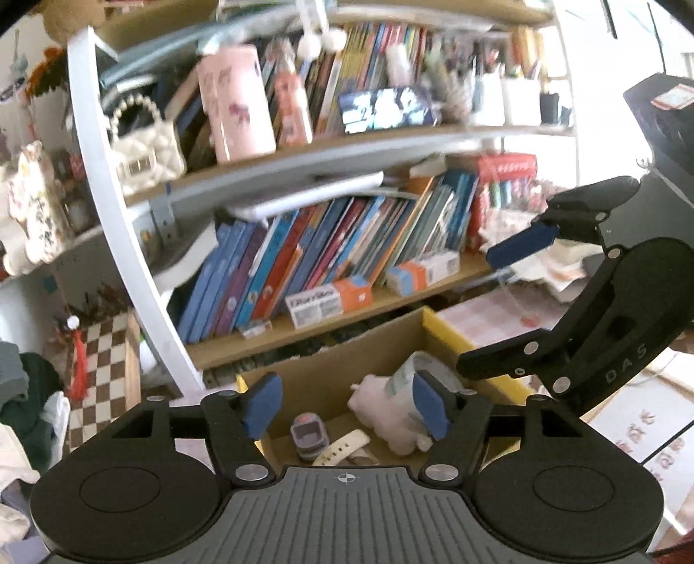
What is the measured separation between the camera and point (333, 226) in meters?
0.556

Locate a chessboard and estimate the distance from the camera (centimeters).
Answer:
[109, 347], 41.2 centimeters

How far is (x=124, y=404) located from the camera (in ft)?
1.172

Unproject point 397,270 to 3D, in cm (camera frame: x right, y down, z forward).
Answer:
(9.1, -5.3, 58.9)

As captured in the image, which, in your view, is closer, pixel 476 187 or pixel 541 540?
pixel 541 540

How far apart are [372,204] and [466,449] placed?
0.531 metres

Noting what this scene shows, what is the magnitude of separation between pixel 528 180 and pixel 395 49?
1.520ft

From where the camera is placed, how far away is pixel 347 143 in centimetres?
44.7

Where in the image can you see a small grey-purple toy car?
[308,436]

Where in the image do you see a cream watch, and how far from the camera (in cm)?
[343, 447], 26.8 cm

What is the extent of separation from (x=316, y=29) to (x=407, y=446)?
51.8cm

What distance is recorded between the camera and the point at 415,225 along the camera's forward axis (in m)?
0.607

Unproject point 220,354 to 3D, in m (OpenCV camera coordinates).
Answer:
(-0.216, 0.094, 0.515)

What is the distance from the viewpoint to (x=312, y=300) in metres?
0.540

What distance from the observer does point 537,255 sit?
0.516 m

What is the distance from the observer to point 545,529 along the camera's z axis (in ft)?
0.124

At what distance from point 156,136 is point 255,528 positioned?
1.530 ft

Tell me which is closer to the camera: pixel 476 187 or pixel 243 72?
pixel 243 72

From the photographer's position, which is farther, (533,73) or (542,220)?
(533,73)

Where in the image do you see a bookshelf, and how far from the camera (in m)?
[347,269], 0.602 m

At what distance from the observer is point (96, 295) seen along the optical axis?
56.6 cm

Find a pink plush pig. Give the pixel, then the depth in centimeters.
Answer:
(382, 412), 32.8 centimeters
